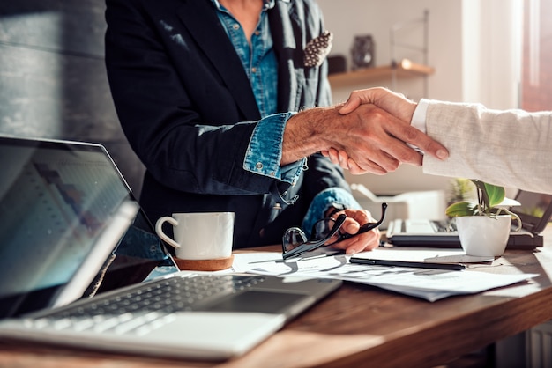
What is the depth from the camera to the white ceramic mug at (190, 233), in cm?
87.9
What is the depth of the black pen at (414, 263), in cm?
83.0
